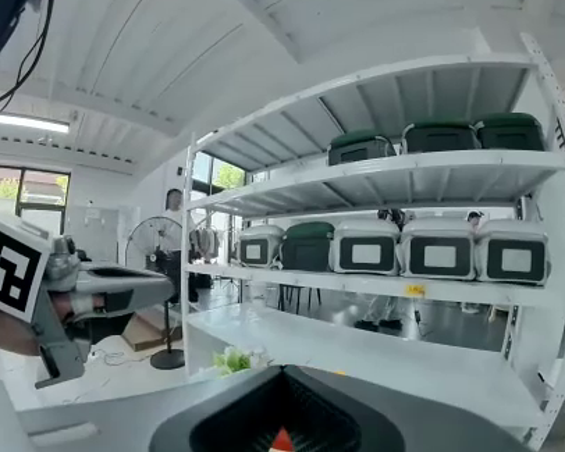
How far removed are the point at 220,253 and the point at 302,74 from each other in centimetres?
453.6

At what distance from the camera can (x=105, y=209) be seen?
3.132 metres

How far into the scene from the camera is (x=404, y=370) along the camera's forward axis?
0.676 meters

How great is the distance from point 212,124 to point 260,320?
7.490 ft

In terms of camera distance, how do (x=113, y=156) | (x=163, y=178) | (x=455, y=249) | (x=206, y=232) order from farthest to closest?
1. (x=206, y=232)
2. (x=163, y=178)
3. (x=113, y=156)
4. (x=455, y=249)

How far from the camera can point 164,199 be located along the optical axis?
4.201 metres

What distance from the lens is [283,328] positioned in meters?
1.186

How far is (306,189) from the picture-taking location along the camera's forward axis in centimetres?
109.3

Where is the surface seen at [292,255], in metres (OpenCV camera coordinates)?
(0.053, 0.147, 1.052)

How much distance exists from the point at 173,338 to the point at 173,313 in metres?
0.610

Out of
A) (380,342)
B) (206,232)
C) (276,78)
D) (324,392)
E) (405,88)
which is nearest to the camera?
(324,392)

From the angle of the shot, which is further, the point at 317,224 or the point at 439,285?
the point at 317,224

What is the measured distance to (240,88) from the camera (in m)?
2.060

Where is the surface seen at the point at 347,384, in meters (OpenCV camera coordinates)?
(0.028, 0.068, 0.072)

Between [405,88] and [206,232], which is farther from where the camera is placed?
[206,232]

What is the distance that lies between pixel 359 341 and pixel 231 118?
7.946ft

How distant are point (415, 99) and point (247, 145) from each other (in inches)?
41.15

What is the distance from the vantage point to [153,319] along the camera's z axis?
2.392 m

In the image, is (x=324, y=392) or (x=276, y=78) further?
(x=276, y=78)

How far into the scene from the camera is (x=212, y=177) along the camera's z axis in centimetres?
559.5

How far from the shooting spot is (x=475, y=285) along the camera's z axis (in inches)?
18.79

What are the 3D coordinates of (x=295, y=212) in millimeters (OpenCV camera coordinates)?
(98, -106, 1578)

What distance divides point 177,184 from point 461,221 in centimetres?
498.1
